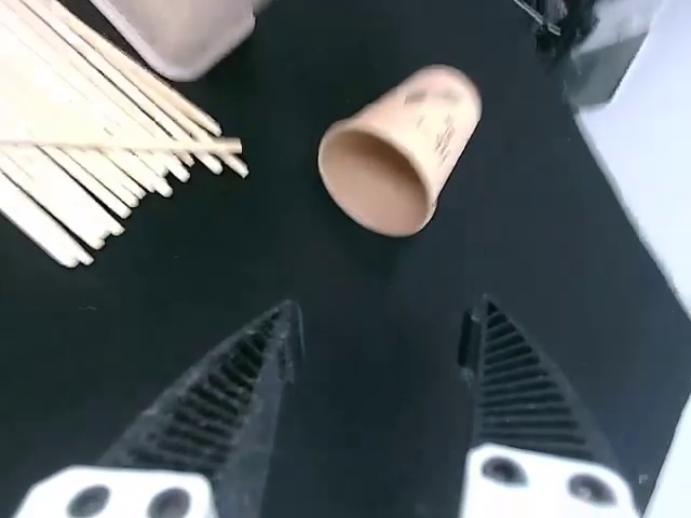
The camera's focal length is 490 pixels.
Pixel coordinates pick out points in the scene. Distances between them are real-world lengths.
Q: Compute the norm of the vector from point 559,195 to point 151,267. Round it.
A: About 34 centimeters.
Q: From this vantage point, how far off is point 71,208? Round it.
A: 23 centimeters, roughly.
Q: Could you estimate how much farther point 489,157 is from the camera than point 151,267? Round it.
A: The gap is 13 centimeters.
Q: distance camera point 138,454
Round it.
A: Depth: 8 centimeters.
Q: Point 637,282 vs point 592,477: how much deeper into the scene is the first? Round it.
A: Roughly 42 centimeters farther from the camera.
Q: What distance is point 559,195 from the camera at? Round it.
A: Looks like 43 centimeters.
